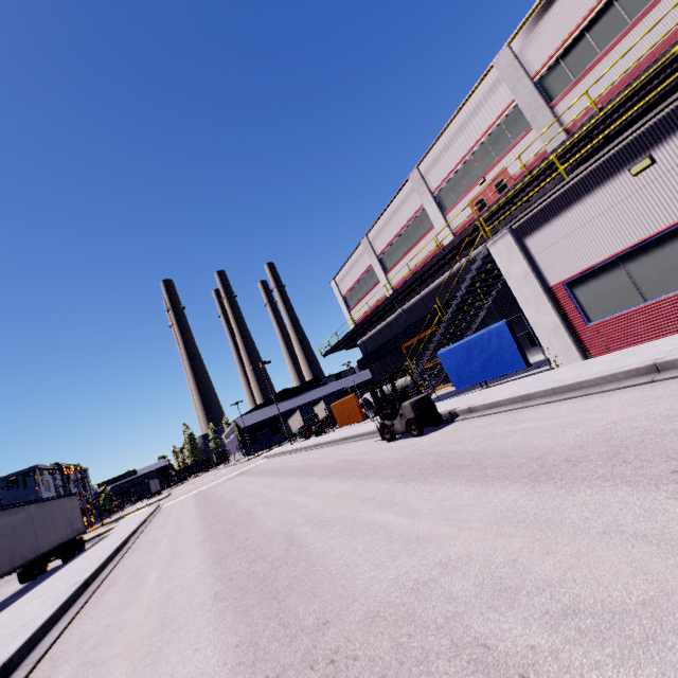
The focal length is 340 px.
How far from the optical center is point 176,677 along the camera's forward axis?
11.5 ft

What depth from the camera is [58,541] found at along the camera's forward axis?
19.2 meters

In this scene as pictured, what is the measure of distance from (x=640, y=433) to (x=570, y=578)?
117 inches

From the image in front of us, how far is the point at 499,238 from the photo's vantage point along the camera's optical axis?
11836 mm

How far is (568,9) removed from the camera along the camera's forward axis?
15.0 meters

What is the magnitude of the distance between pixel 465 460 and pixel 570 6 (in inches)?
804

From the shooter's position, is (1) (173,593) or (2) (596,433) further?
(1) (173,593)

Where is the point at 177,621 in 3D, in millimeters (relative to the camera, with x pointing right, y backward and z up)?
(-2316, -4859, -4047)

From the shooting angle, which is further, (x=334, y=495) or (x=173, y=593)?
(x=334, y=495)

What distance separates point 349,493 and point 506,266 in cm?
926

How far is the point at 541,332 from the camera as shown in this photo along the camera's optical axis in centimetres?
1145

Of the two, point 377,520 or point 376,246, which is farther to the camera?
point 376,246

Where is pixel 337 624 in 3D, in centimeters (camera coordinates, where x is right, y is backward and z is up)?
(-2, -322, -271)

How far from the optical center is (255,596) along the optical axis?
455 cm

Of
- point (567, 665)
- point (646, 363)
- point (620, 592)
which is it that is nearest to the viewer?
point (567, 665)

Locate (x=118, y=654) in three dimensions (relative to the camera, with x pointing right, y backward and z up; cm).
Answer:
(-301, -462, -430)

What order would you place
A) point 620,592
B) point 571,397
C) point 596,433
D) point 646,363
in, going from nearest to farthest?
point 620,592
point 596,433
point 646,363
point 571,397

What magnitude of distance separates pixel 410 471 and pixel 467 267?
1849cm

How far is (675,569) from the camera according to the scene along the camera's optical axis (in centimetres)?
226

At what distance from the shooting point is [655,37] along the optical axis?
13047 millimetres

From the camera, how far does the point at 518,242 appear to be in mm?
11445

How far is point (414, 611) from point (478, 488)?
7.96 ft

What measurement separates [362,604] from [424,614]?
77cm
